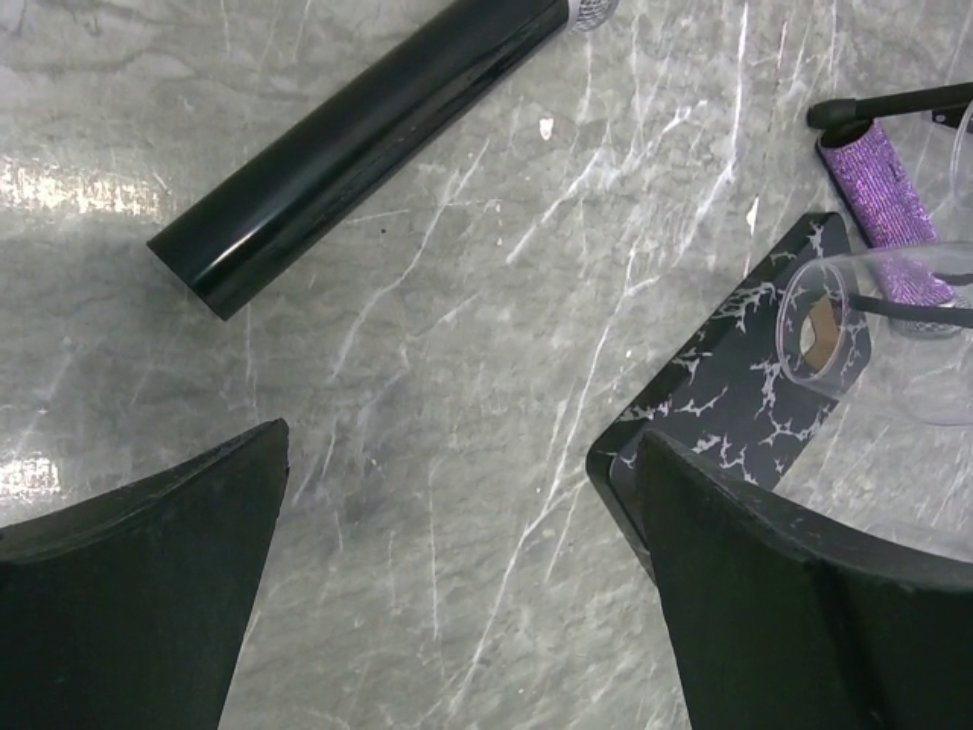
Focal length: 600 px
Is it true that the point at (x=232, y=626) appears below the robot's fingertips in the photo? Yes.
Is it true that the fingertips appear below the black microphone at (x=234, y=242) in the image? Yes.
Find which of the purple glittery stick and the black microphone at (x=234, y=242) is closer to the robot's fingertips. The black microphone.
